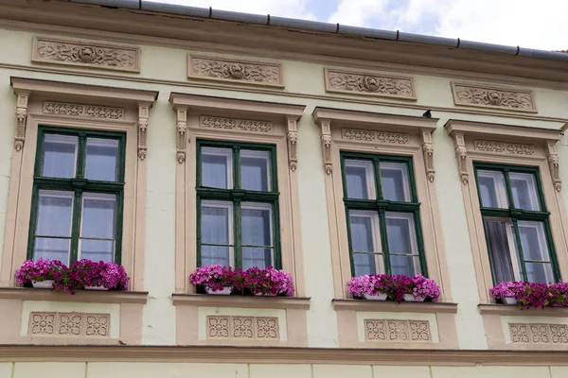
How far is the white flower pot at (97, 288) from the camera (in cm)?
921.1
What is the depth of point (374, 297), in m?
10.133
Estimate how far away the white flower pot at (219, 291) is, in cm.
962.5
